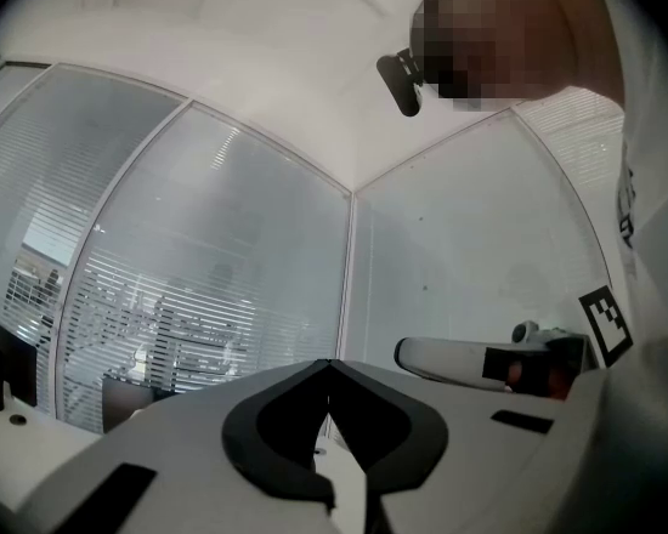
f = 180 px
- Compute the depth of pixel [273, 248] in camera coordinates.
- Approx. 87.9 cm.
- Depth reading at pixel [176, 374]?
- Approx. 48.9 cm.
- Give me the direct distance from pixel [386, 243] to pixel [473, 234].
- Approx. 45.2 cm.
- how far away is pixel [292, 236] from pixel [273, 248]
- Approx. 13.4 cm.
- Tell me whether pixel [445, 305] is closer to the camera than pixel [292, 236].
- Yes.
